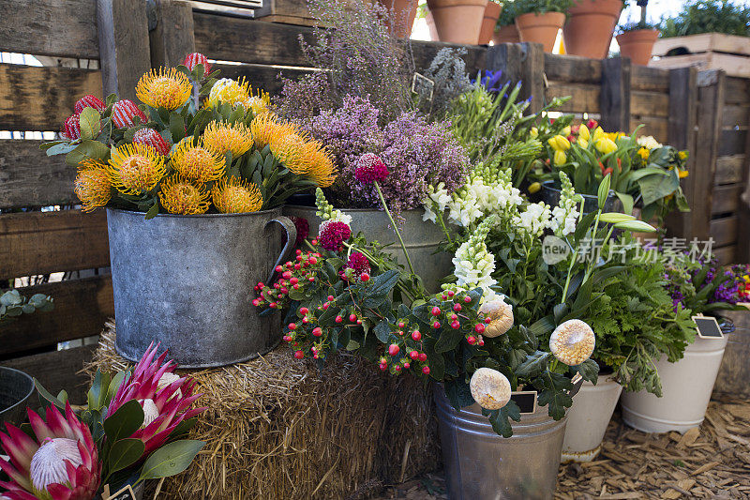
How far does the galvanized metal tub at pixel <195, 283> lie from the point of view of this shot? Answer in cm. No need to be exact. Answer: 145
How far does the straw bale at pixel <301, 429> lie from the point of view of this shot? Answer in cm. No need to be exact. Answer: 153
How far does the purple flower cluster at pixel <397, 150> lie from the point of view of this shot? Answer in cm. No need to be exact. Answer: 161
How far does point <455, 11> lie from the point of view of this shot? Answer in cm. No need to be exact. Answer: 229
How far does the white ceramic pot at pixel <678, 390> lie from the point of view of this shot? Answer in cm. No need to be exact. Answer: 202
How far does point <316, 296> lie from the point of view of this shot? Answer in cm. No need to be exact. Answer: 146
